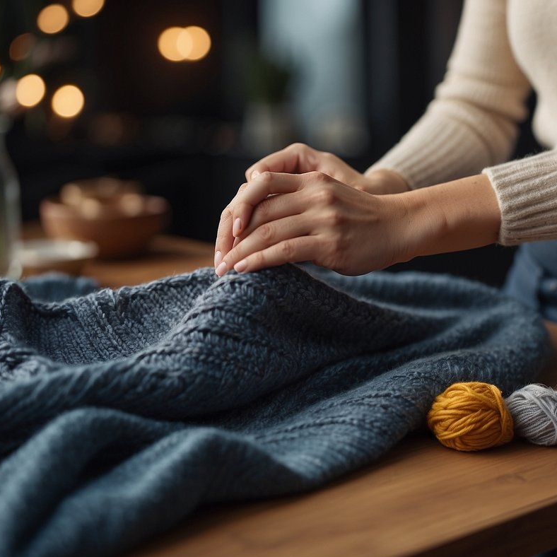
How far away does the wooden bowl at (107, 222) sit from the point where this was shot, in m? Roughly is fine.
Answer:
1.59
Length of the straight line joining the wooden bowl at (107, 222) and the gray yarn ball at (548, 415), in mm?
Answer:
841
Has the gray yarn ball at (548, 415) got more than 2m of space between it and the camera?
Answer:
No.
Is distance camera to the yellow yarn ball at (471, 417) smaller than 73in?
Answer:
Yes.
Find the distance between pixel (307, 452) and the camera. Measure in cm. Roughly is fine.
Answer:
85
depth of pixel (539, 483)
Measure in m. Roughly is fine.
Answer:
0.85
